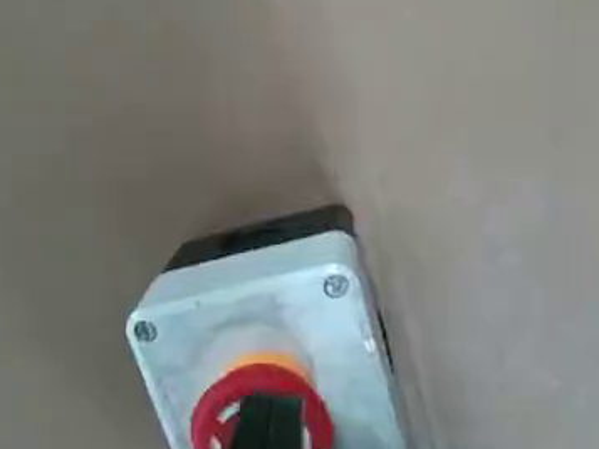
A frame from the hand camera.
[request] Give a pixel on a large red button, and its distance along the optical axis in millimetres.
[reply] (x=264, y=379), 178 mm
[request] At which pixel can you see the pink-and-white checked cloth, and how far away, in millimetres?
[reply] Pink-and-white checked cloth not found.
